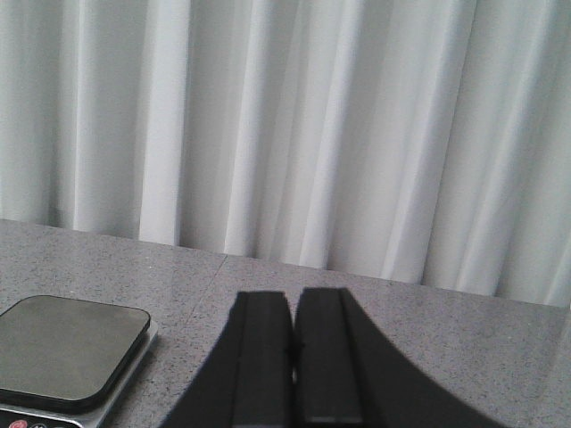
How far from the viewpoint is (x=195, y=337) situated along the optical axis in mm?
503

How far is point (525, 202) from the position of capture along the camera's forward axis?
71.2 centimetres

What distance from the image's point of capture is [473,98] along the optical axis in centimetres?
68.1

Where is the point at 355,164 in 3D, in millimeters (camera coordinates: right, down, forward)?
(120, -65, 725)

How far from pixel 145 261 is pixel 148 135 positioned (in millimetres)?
207

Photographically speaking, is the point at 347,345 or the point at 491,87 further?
the point at 491,87

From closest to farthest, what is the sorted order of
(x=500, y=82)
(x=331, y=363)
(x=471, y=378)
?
(x=331, y=363) → (x=471, y=378) → (x=500, y=82)

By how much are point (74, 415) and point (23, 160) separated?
54.8 cm

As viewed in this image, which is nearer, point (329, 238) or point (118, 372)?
point (118, 372)

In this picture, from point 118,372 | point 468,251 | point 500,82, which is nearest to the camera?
point 118,372

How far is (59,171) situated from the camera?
78.0cm

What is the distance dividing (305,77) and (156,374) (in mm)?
479

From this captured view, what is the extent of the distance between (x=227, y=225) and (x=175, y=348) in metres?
0.303

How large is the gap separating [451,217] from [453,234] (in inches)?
1.14

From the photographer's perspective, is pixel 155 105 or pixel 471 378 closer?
pixel 471 378

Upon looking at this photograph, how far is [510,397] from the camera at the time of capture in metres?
0.473

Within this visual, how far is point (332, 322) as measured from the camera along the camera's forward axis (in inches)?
3.75

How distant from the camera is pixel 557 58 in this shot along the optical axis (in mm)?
658

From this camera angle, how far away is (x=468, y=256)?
2.365 feet

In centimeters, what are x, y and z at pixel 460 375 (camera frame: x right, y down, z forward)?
(20.1, 19.4, 49.9)

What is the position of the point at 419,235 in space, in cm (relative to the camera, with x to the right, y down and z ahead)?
(22.5, 5.3, 72.2)

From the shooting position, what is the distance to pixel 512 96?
2.178 ft

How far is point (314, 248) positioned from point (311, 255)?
0.045 feet
